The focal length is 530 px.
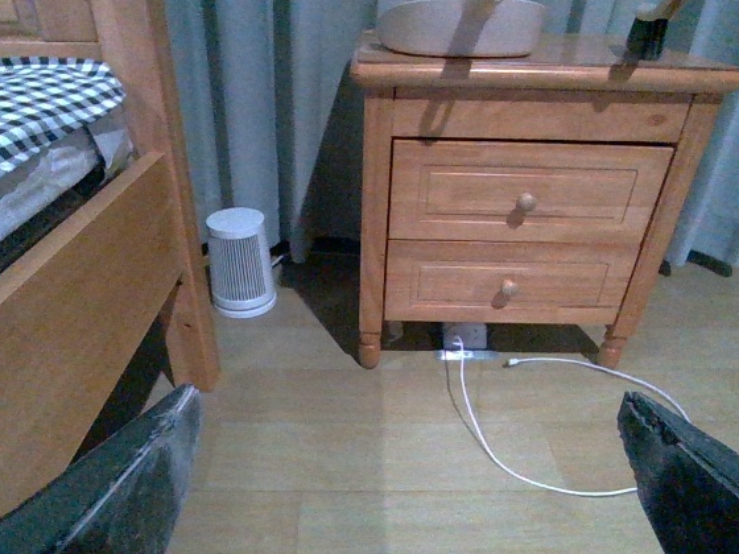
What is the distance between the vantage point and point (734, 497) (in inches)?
2.86

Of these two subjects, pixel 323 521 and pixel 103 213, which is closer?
pixel 103 213

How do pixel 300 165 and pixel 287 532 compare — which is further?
pixel 300 165

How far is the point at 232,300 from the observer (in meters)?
1.01

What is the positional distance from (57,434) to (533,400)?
68.4cm

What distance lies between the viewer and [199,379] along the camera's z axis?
2.656ft

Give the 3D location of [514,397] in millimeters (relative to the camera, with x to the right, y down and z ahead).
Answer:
(236, 198, 857)

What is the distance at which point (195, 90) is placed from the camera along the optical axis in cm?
97.1

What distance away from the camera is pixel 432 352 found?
958 millimetres

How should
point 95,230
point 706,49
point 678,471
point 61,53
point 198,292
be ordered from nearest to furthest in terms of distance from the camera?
point 678,471 < point 95,230 < point 61,53 < point 198,292 < point 706,49

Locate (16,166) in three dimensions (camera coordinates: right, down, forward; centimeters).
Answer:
(-27.1, -8.5, 40.0)

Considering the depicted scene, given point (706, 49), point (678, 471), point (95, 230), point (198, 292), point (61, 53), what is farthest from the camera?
point (706, 49)

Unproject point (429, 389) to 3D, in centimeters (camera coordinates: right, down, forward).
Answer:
(10.0, 18.9, 87.9)

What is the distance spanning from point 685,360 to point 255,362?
76.6 centimetres

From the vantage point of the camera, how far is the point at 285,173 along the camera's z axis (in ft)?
3.55

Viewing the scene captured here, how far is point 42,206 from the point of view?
0.44 m

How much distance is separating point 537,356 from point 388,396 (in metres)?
0.28

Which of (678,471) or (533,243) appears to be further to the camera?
(533,243)

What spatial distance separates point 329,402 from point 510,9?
24.37 inches

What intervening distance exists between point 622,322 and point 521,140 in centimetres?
35.7

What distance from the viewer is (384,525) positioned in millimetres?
663

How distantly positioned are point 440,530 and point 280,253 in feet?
2.42

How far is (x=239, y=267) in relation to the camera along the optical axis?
98.4 centimetres
